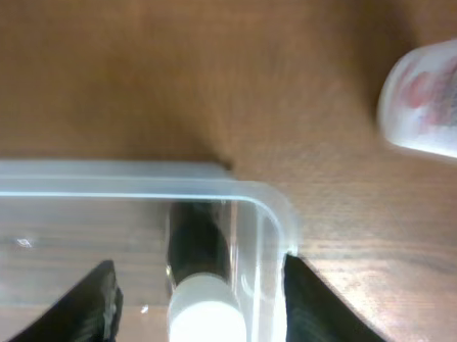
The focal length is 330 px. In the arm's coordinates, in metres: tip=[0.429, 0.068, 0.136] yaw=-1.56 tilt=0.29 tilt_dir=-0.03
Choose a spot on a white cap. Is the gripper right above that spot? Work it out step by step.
White cap: at (206, 316)
Where the gripper would land: (184, 179)
Offset right in the picture ≈ 0.008 m
Offset up in the picture ≈ -0.028 m
Picture right, in the arm's axes = (cos(yaw), sin(yaw)) = (cos(-1.56), sin(-1.56)) = (0.011, -1.000)
Picture up, in the arm's axes = (-sin(yaw), cos(yaw)) = (1.000, 0.011)
Move = offset right × picture right + offset up × picture up = 0.008 × (0.011, -1.000) + (-0.028) × (1.000, 0.011) = (-0.028, -0.008) m
Target = tip + move = (0.429, 0.068) + (-0.028, -0.008) = (0.401, 0.060) m
Length of the move = √((-0.028)² + (-0.008)²) = 0.029 m
Lined up (within 0.02 m)? 0.029 ≥ 0.02, so no
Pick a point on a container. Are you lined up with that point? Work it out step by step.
Container: at (447, 108)
Where the gripper would land: (184, 179)
Offset right in the picture ≈ 0.131 m
Offset up in the picture ≈ 0.050 m
Picture right, in the arm's axes = (cos(yaw), sin(yaw)) = (cos(-1.56), sin(-1.56)) = (0.011, -1.000)
Picture up, in the arm's axes = (-sin(yaw), cos(yaw)) = (1.000, 0.011)
Move = offset right × picture right + offset up × picture up = 0.131 × (0.011, -1.000) + 0.050 × (1.000, 0.011) = (0.051, -0.130) m
Target = tip + move = (0.429, 0.068) + (0.051, -0.130) = (0.480, -0.062) m
Length of the move = √(0.051² + (-0.130)²) = 0.140 m
Lined up (within 0.02 m)? 0.140 ≥ 0.02, so no
